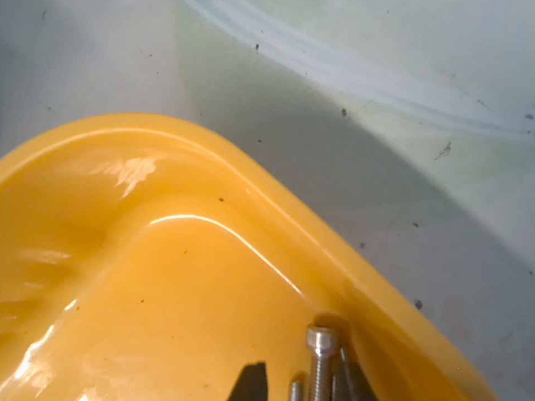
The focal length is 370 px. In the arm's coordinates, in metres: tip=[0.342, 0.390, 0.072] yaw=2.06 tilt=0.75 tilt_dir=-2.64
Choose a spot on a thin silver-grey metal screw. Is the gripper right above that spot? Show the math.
Thin silver-grey metal screw: at (324, 343)
Going straight down, the gripper lands at: (293, 343)
Offset right in the image ≈ 0.010 m
Offset up in the image ≈ 0.002 m
Image right, in the arm's axes = (cos(yaw), sin(yaw)) = (cos(2.06), sin(2.06)) = (-0.470, 0.883)
Image up, in the arm's axes = (-sin(yaw), cos(yaw)) = (-0.883, -0.470)
Move = offset right · image right + offset up · image up = 0.010 · (-0.470, 0.883) + 0.002 · (-0.883, -0.470) = (-0.006, 0.008) m
New position = tip + move = (0.342, 0.390) + (-0.006, 0.008) = (0.336, 0.398) m
Length of the move = √((-0.006)² + 0.008²) = 0.010 m
Lined up (within 0.02 m)? 0.010 < 0.02, so yes
